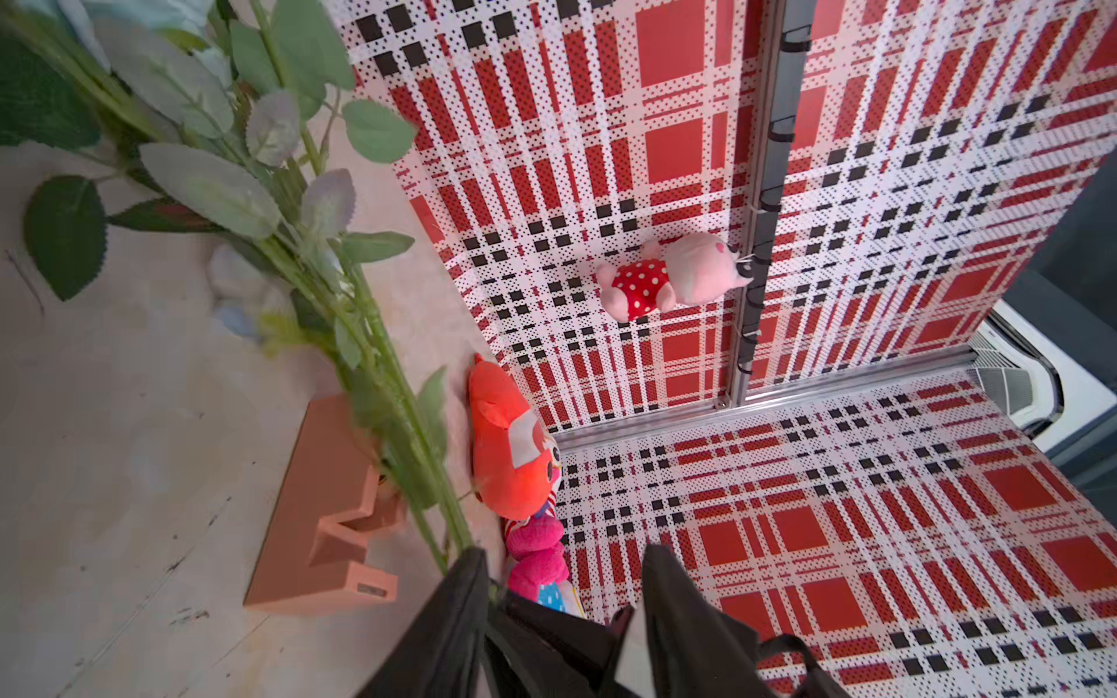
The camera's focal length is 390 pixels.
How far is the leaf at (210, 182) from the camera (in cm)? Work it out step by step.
Real size ≈ 2.2 cm
Opposite edges: (195, 211), (223, 159)
Apparent size = sqrt((223 - 195)^2 + (211 - 159)^2) = 59 px
Depth = focal length * real size / apparent size = 390 * 2.2 / 59 = 14.5 cm
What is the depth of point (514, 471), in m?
0.444
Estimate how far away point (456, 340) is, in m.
0.536
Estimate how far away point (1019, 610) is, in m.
0.612
